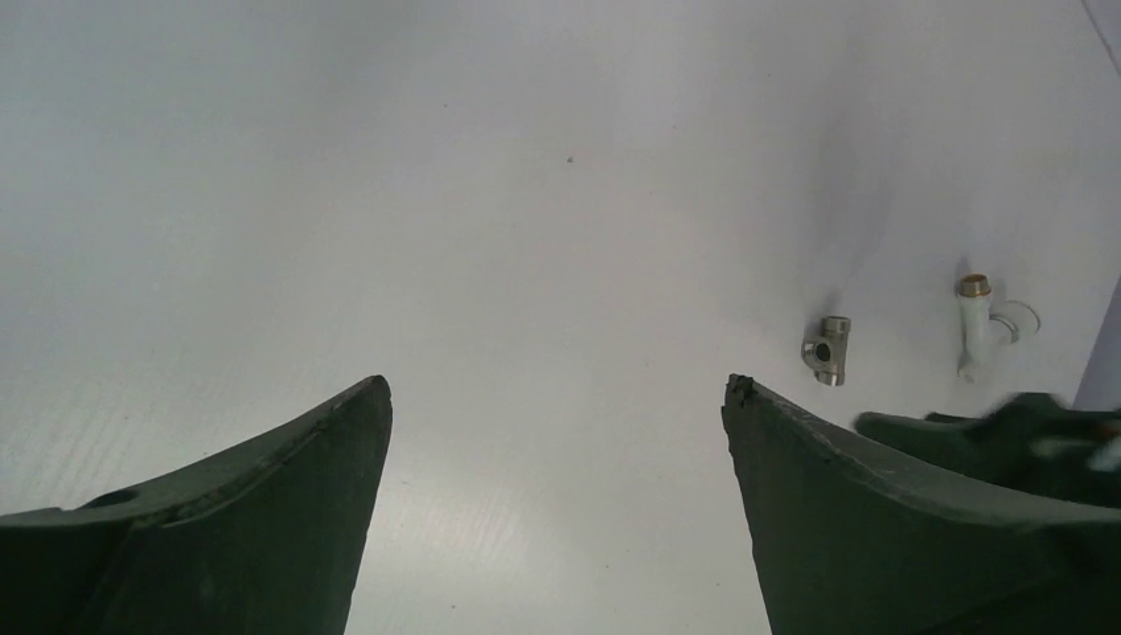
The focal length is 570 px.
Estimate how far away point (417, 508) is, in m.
0.30
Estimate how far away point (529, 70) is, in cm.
29.2
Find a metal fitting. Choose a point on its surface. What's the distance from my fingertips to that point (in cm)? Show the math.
Where the fingertips would meet: pixel (557, 387), depth ≈ 14.9 cm
Metal fitting: pixel (822, 347), depth ≈ 42.9 cm
Forward = object depth - fingertip depth = 42.9 - 14.9 = 28.0 cm
Right of the fingertips ≈ 19.8 cm
Down from the fingertips ≈ 0.3 cm
Distance = sqrt(forward^2 + right^2 + down^2) = sqrt(28.0^2 + 19.8^2 + 0.3^2) = 34.3 cm
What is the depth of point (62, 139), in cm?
20.8
